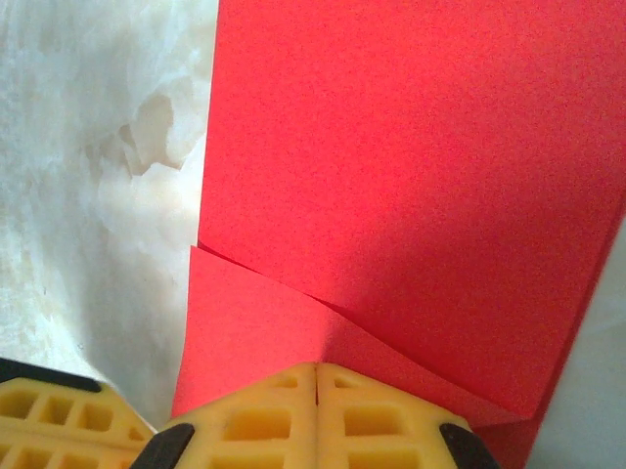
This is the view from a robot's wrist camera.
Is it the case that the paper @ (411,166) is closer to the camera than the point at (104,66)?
yep
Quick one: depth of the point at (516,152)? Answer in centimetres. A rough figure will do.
The camera is 6 cm from the point at (516,152).
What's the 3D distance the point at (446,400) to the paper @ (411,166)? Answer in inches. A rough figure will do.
Roughly 2 in.
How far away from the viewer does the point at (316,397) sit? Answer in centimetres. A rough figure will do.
7 cm or so.
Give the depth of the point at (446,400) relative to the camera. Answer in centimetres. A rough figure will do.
The depth is 7 cm.
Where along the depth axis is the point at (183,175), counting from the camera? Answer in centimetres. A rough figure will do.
Roughly 13 cm from the viewpoint.
